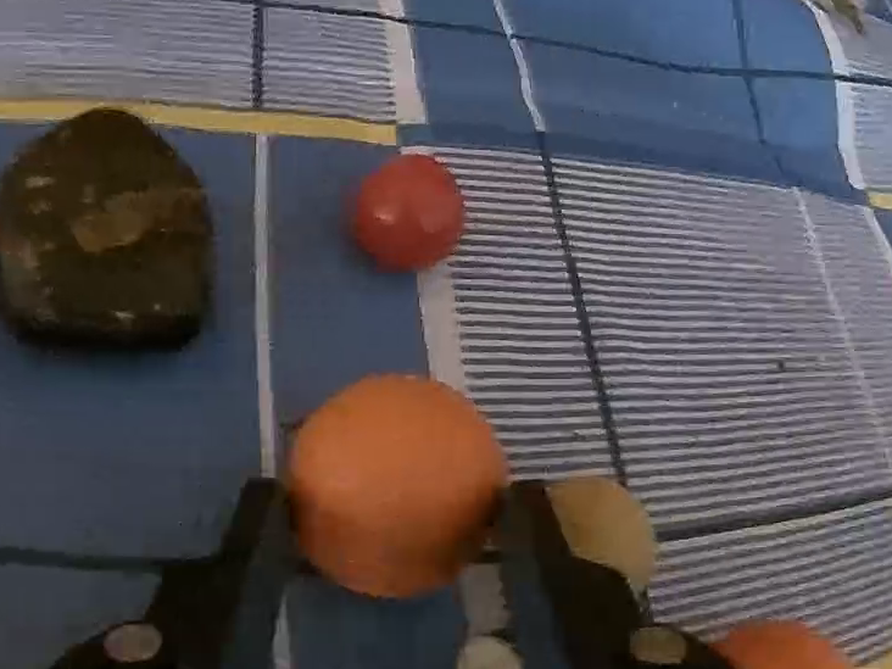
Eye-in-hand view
### Does nudging the orange @ [397, 467] toward the right edge of the picture mean closing in on the dark lumpy fruit @ [101, 235] sideways?
No.

### If sunlight bounced off a mirror at the dark lumpy fruit @ [101, 235] and landed on the small red fruit @ [410, 211], which way in the frame would the reflected light travel, left or right?
Right.

### Moving your eyes downward from the top of the picture, which do you hit first: the orange @ [397, 467] or the small red fruit @ [410, 211]?
The small red fruit.

